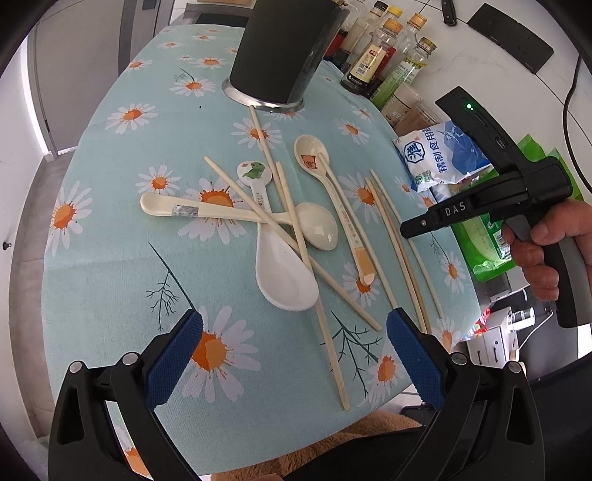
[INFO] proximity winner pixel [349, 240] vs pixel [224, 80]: Pixel [349, 240].
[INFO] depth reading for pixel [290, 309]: 4.8 inches.
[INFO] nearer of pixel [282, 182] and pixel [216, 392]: Pixel [216, 392].
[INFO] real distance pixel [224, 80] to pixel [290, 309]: 12.4 inches.
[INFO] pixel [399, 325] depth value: 3.8 inches.
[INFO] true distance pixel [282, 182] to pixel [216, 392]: 6.7 inches.
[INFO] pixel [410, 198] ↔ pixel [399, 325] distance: 9.4 inches.
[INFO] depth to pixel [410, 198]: 11.1 inches.
